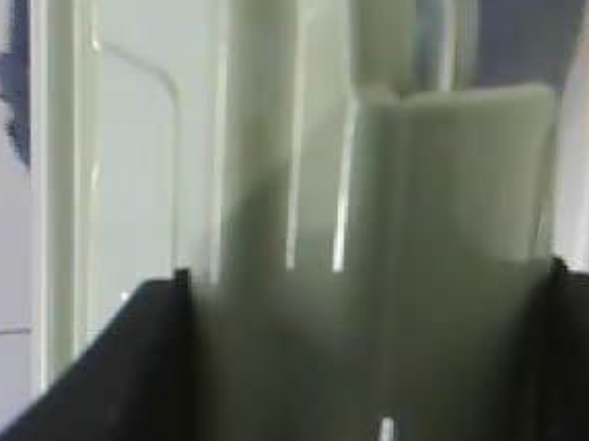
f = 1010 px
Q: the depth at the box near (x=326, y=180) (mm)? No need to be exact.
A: 95
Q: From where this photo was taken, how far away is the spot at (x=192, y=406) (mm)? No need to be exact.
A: 108
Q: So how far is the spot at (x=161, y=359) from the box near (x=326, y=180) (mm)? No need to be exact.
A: 22
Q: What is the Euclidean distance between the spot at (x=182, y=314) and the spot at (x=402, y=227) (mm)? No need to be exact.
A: 26
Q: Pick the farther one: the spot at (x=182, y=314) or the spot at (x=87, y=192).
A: spot at (x=87, y=192)
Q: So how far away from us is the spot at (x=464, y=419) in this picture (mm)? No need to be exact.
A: 103
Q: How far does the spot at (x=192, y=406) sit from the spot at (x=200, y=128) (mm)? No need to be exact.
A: 29
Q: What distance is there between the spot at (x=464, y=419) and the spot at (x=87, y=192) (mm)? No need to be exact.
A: 61
